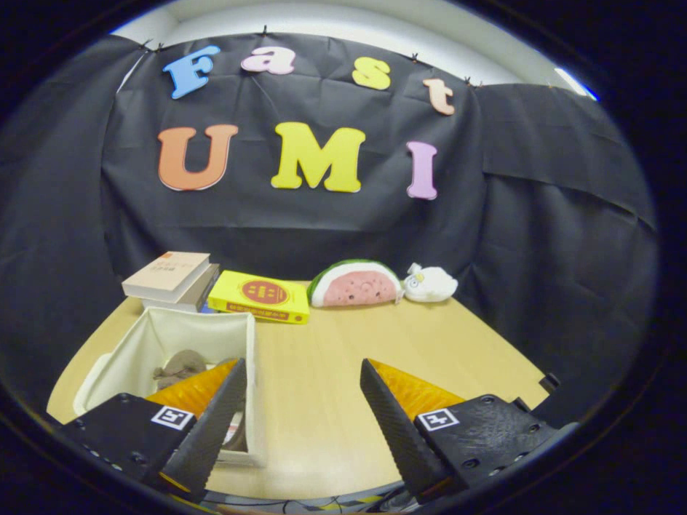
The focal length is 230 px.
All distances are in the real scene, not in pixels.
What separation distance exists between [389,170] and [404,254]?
0.43m

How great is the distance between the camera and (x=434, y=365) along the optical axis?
18.17 inches

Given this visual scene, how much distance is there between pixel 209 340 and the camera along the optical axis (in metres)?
0.31

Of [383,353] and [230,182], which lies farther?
[230,182]

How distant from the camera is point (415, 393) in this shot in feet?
0.31

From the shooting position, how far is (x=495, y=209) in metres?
1.03

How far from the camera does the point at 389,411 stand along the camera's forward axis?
3.34 inches

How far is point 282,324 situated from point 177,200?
0.68 metres

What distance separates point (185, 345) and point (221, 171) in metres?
0.73

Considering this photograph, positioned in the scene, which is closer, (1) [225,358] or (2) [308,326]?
(1) [225,358]

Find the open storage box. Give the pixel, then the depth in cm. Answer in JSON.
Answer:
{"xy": [191, 337], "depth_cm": 30.2}

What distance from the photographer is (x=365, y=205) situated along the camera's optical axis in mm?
935

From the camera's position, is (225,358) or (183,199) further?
(183,199)

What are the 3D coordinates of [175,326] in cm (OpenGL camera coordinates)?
(-26.8, -13.0, -29.0)

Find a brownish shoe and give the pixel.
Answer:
(180, 366)

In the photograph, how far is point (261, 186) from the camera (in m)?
0.81

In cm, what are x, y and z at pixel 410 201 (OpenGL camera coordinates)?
(30.1, 28.2, -97.9)

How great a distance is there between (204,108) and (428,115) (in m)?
1.01

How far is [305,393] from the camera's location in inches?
13.62

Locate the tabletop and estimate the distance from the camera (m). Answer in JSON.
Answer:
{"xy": [322, 373], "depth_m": 0.406}
